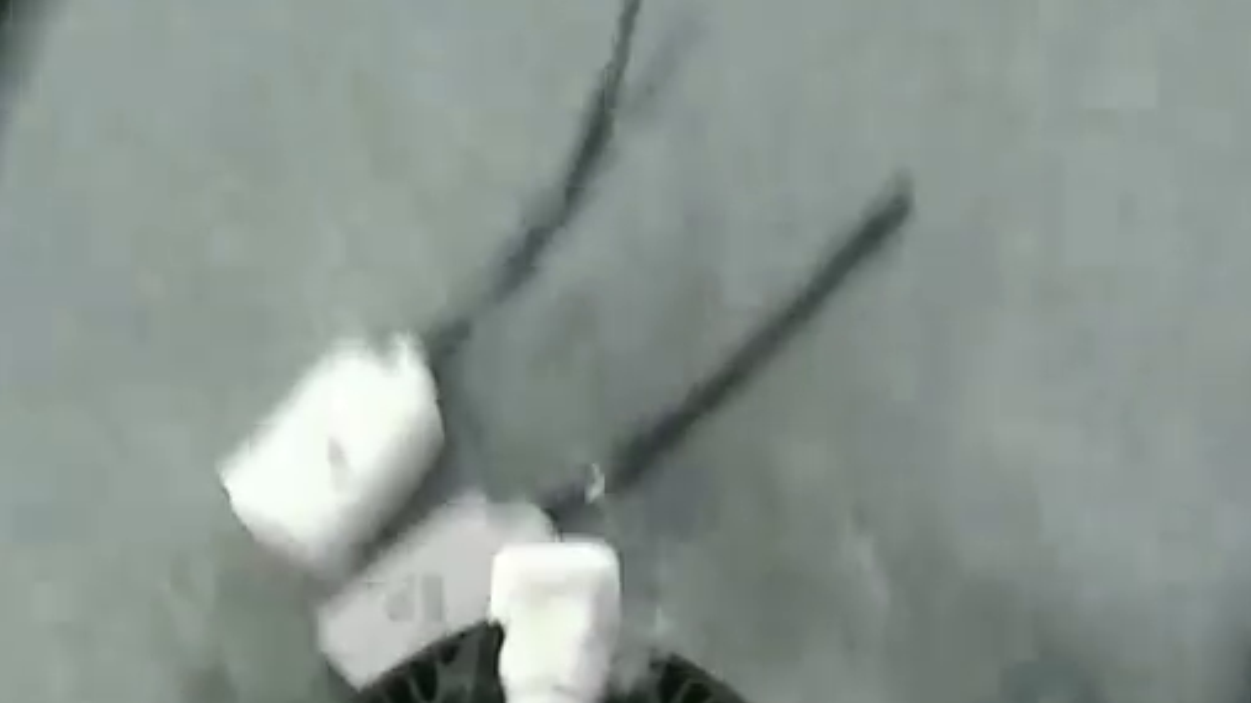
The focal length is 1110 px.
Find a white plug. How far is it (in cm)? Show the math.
Location: (317, 482)
Edges: (260, 541), (426, 362)
Span in pixels = √((426 − 260)² + (541 − 362)²) = 244 px
Real span ≈ 5.8 cm
Depth = focal length × real span ÷ span in pixels = 1110 × 5.8 ÷ 244 = 26.4 cm
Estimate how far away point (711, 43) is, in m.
0.317
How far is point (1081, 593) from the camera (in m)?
0.254
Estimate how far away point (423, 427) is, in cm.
27.0
